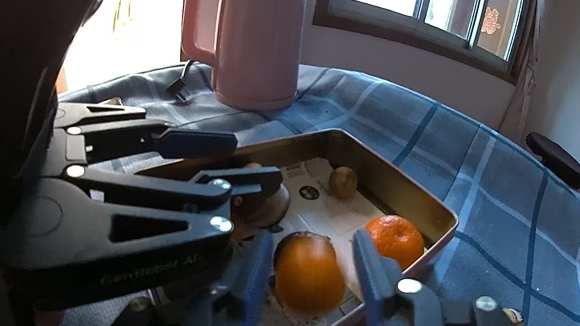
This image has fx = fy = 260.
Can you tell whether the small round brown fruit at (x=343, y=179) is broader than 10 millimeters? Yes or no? Yes.
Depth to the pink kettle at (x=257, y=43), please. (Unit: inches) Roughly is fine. Around 13 inches.
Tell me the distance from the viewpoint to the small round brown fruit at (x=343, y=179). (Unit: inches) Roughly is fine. Around 9 inches.
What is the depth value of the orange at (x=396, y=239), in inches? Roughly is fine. Around 6 inches.
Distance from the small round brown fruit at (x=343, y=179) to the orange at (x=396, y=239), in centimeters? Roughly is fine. Around 8 centimeters.
